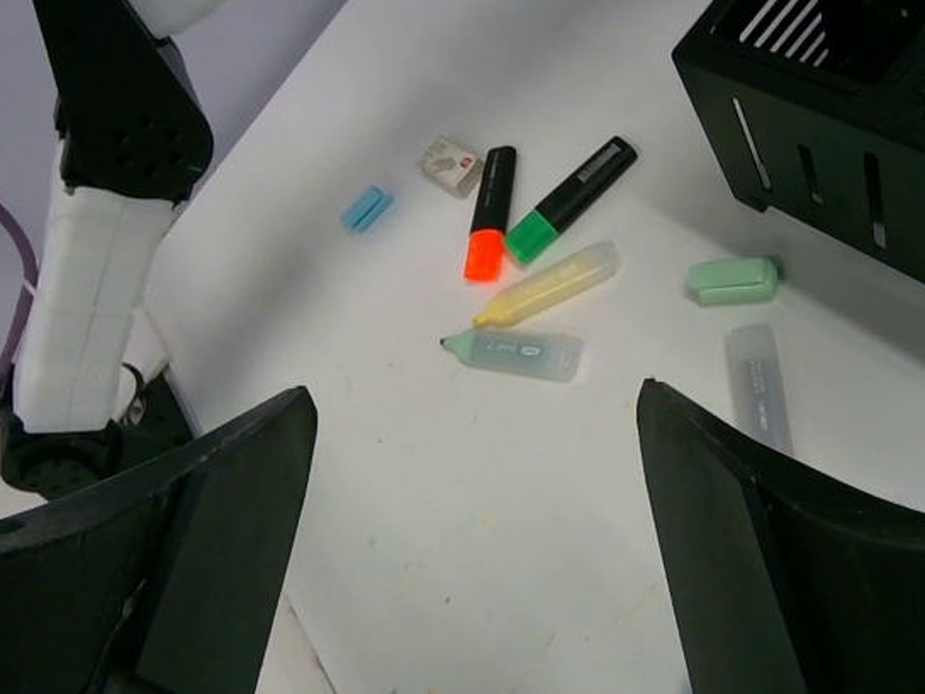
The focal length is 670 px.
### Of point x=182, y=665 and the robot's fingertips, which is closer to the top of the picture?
the robot's fingertips

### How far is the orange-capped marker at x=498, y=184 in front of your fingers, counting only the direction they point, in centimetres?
approximately 29.5 centimetres

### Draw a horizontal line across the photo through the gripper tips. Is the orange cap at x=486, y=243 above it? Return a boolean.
true

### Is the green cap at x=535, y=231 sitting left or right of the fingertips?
right

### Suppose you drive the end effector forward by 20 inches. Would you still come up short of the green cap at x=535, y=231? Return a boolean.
false

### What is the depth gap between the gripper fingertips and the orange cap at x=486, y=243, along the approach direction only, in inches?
approximately 9.9 inches

